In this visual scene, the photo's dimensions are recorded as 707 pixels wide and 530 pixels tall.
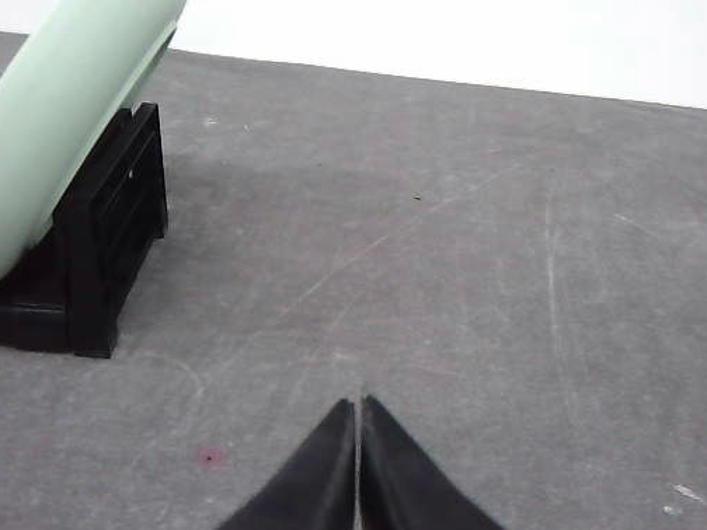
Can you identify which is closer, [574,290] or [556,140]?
[574,290]

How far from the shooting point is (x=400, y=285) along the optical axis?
0.361 metres

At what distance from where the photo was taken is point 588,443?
27.6cm

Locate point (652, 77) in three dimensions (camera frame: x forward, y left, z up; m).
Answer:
(0.679, -0.319, 0.200)

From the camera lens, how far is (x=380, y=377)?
11.68 inches

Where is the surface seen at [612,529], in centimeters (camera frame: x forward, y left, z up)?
(24.1, -9.8, -10.0)

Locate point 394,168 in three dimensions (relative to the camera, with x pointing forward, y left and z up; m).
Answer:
(0.493, -0.032, 0.075)

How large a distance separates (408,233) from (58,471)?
247 mm

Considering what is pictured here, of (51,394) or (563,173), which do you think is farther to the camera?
(563,173)

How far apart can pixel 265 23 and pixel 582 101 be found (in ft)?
1.143

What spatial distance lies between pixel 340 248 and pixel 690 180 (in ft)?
1.082

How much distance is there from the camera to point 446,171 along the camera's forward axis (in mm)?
498

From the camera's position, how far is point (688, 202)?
495mm

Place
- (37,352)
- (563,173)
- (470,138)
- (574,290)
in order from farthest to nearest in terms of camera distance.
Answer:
1. (470,138)
2. (563,173)
3. (574,290)
4. (37,352)

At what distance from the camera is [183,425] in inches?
10.28

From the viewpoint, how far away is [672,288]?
388 millimetres

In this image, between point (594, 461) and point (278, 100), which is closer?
point (594, 461)

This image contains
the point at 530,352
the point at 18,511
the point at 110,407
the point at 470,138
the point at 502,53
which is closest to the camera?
the point at 18,511

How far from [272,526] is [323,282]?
0.280 metres

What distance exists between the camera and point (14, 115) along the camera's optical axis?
20.0 centimetres

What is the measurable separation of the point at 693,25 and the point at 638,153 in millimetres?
186

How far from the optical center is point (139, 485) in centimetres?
23.6

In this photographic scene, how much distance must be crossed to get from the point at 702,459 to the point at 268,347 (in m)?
0.199
